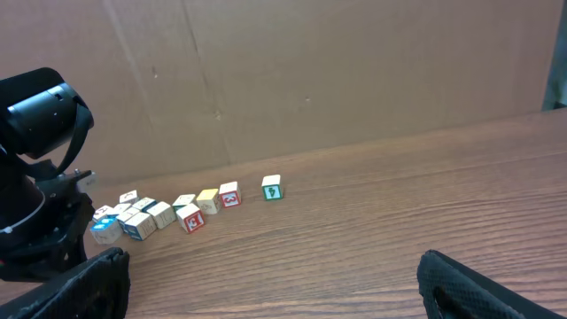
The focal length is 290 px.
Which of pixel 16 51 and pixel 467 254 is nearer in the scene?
pixel 467 254

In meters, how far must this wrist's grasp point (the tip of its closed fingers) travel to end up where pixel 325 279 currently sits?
0.247

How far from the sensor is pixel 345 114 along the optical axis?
1.971 feet

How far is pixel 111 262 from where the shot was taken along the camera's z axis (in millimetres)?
81

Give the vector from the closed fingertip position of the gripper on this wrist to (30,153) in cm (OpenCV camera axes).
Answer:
(-22.2, -3.9, 15.8)

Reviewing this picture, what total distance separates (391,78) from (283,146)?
26.0 centimetres

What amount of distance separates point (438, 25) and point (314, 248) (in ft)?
1.525

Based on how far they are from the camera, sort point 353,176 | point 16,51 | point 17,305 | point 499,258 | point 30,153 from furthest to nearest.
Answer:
point 16,51, point 353,176, point 499,258, point 30,153, point 17,305

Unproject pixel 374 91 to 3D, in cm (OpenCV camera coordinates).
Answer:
(18.9, -13.5, 58.0)

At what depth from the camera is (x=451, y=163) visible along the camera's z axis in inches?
18.73

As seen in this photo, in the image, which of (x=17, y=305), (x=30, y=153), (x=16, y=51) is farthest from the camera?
(x=16, y=51)

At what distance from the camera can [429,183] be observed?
0.439 meters

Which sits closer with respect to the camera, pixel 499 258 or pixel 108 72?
pixel 499 258

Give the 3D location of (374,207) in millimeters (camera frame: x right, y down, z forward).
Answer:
(134, 71, 411)

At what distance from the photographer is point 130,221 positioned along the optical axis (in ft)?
1.489

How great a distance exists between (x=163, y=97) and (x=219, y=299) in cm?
43.0

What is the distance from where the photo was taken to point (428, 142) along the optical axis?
0.562 m

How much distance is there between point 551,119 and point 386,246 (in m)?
0.480

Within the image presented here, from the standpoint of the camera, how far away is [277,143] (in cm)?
63.2

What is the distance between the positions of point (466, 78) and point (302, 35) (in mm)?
337

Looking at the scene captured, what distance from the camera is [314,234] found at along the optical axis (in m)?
0.387

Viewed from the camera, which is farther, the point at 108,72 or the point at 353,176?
the point at 108,72

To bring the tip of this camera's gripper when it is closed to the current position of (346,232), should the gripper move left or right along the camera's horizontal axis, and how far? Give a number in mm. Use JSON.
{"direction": "right", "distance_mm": 86}

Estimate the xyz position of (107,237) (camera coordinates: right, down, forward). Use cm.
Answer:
(-27.9, 12.8, 45.9)

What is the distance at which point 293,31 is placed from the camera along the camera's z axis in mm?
533

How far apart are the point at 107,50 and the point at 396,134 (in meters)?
0.610

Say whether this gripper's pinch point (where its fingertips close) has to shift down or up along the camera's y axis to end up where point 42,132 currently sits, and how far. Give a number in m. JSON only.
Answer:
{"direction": "up", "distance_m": 0.057}
